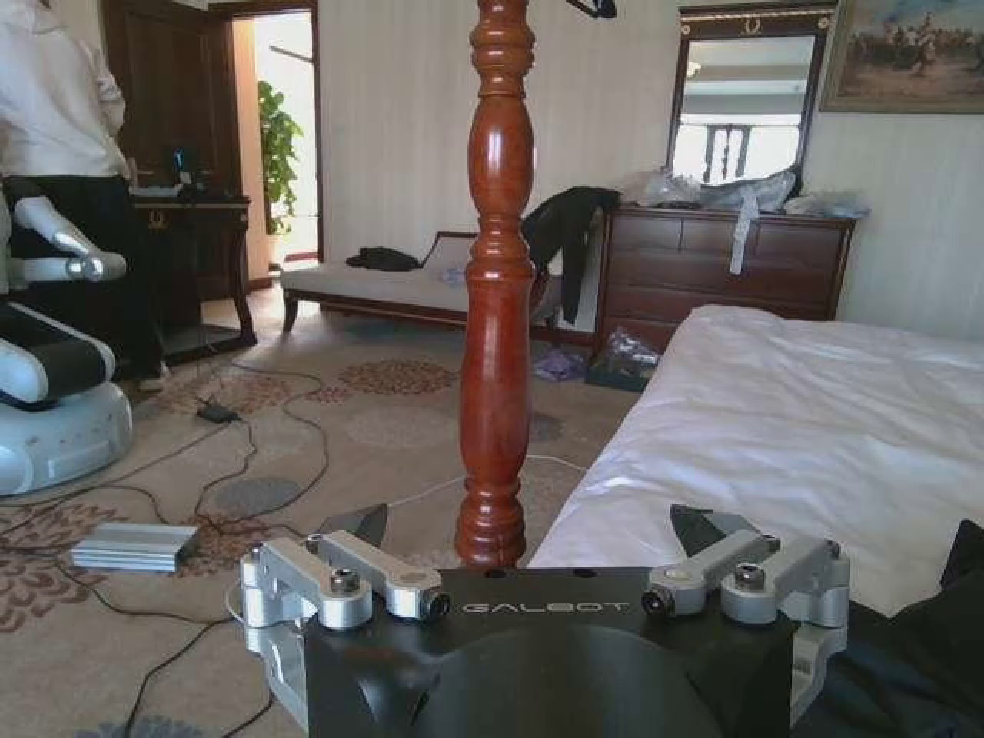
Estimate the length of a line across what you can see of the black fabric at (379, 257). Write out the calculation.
True size ≈ 42.0 cm
Opposite edges: (356, 255), (419, 263)
Apparent size = √((419 − 356)² + (263 − 255)²) = 64 px
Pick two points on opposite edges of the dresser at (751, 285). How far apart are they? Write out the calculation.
True size ≈ 113.8 cm
Opposite edges: (602, 277), (840, 290)
Apparent size = √((840 − 602)² + (290 − 277)²) = 238 px
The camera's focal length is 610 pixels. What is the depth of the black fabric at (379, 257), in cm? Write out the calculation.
Distance = focal length × true size ÷ apparent size = 610 × 42.0 ÷ 64 = 400.3 cm
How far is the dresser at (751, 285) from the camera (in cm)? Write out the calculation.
Distance = focal length × true size ÷ apparent size = 610 × 113.8 ÷ 238 = 291.7 cm
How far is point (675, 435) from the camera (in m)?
0.786
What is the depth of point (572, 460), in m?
2.215
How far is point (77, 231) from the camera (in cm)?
196.4
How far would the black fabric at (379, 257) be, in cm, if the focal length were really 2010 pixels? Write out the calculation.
Distance = focal length × true size ÷ apparent size = 2010 × 42.0 ÷ 64 = 1319.1 cm
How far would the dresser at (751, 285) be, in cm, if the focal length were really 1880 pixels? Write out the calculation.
Distance = focal length × true size ÷ apparent size = 1880 × 113.8 ÷ 238 = 898.9 cm
